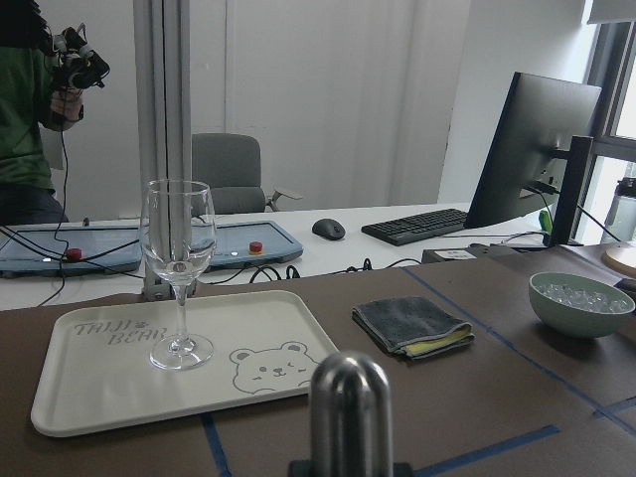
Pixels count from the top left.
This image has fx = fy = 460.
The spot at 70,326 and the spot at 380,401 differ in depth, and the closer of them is the spot at 380,401.
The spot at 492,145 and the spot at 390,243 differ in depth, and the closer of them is the spot at 492,145.
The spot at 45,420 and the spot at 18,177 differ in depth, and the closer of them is the spot at 45,420.
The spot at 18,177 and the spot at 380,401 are 155 centimeters apart.
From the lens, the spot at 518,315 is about 69 centimeters away.
